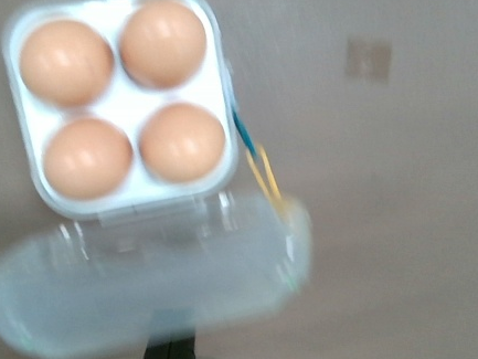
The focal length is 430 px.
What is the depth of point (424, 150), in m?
0.270
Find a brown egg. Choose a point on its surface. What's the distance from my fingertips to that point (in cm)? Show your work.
Where the fingertips would meet: pixel (175, 340), depth ≈ 16.4 cm
Brown egg: pixel (64, 57), depth ≈ 18.3 cm
Forward = object depth - fingertip depth = 18.3 - 16.4 = 1.9 cm
Right of the fingertips ≈ -4.9 cm
Down from the fingertips ≈ -11.4 cm
Straight-line distance = sqrt(forward^2 + right^2 + down^2) = sqrt(1.9^2 + (-4.9)^2 + (-11.4)^2) = 12.6 cm
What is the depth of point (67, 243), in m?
0.242
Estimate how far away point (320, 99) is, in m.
0.255
